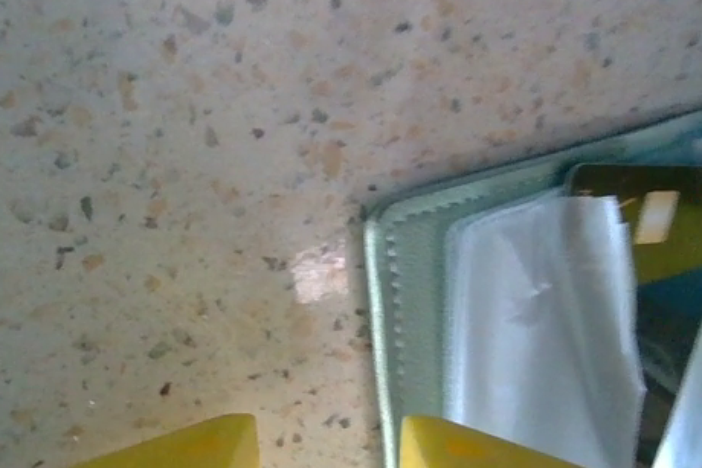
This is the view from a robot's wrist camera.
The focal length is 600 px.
Does the direction the gripper faces take it within 4 cm of the black card at (664, 220)? True or false? false
What's the camera depth reading for the black card at (664, 220)? In cm, please. A rough figure will do. Leave out the unit. 12
